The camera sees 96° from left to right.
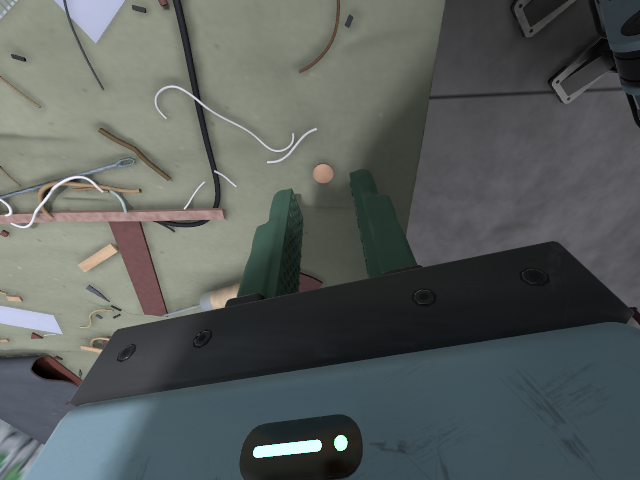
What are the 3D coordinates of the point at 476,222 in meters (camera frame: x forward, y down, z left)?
(1.066, -0.065, -0.582)

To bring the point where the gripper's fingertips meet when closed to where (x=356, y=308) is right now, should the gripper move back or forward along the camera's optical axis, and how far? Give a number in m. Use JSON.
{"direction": "back", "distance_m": 0.090}

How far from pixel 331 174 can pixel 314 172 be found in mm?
11

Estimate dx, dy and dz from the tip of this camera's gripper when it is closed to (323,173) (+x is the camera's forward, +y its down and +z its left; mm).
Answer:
(29, -19, 0)

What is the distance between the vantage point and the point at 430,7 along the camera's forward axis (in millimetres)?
134

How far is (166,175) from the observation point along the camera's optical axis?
181mm

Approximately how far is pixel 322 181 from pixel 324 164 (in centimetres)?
1.1

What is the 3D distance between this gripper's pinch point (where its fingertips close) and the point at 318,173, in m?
0.035

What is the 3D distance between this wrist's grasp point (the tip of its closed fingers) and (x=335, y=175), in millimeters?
39

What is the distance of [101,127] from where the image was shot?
16.7 centimetres

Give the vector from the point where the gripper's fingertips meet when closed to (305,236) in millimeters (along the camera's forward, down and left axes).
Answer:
(63, 20, 13)

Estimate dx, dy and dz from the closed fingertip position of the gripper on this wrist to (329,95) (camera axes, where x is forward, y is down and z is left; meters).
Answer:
(0.005, -0.056, -0.003)

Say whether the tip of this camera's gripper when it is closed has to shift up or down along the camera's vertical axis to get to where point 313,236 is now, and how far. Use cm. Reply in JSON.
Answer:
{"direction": "down", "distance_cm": 2.0}

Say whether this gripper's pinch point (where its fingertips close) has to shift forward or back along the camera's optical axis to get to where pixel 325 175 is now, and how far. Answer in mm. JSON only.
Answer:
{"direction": "forward", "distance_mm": 30}

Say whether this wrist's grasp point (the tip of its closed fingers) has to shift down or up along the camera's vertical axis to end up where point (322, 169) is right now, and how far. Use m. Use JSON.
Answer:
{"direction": "up", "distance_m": 0.021}

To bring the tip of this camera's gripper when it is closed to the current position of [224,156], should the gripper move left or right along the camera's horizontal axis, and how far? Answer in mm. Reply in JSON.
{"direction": "left", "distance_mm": 62}

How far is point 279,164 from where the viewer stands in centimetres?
18.1

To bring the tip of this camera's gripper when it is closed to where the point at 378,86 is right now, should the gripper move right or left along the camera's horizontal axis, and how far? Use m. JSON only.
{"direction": "right", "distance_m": 0.029}

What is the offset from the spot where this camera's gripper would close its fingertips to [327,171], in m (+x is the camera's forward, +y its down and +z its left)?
(0.028, -0.020, -0.002)
